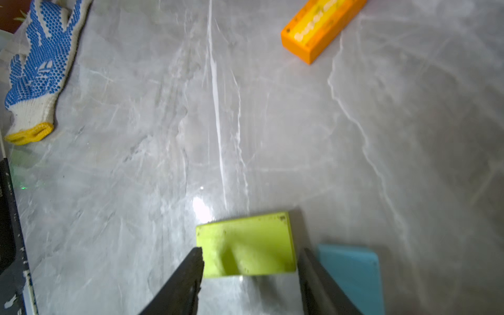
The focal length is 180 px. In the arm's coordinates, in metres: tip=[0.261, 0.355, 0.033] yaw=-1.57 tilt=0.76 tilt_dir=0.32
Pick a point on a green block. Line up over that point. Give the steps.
Green block: pixel (245, 246)
Going straight down, the gripper lands at: (256, 253)
Gap right in the picture ≈ -0.007 m
Gap up in the picture ≈ 0.004 m
Picture right, in the arm's axes = (cos(yaw), sin(yaw)) = (cos(-1.57), sin(-1.57)) = (0.001, -1.000)
Picture up, in the arm's axes = (-sin(yaw), cos(yaw)) = (1.000, 0.001)
Move = gap right × picture right + gap up × picture up = -0.007 × (0.001, -1.000) + 0.004 × (1.000, 0.001) = (0.004, 0.007) m
Goal = tip + move = (0.261, 0.355) + (0.004, 0.007) = (0.265, 0.362) m
Length of the move = √(0.004² + 0.007²) = 0.008 m
Already lined up (within 0.02 m)? 0.008 < 0.02, so yes
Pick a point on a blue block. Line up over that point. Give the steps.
Blue block: pixel (351, 270)
Going straight down, the gripper lands at: (256, 253)
Gap right in the picture ≈ 0.050 m
Gap up in the picture ≈ -0.004 m
Picture right, in the arm's axes = (cos(yaw), sin(yaw)) = (cos(-1.57), sin(-1.57)) = (0.001, -1.000)
Picture up, in the arm's axes = (-sin(yaw), cos(yaw)) = (1.000, 0.001)
Move = gap right × picture right + gap up × picture up = 0.050 × (0.001, -1.000) + (-0.004) × (1.000, 0.001) = (-0.004, -0.050) m
Goal = tip + move = (0.261, 0.355) + (-0.004, -0.050) = (0.257, 0.305) m
Length of the move = √((-0.004)² + (-0.050)²) = 0.050 m
Already lined up (within 0.02 m)? 0.050 ≥ 0.02, so no
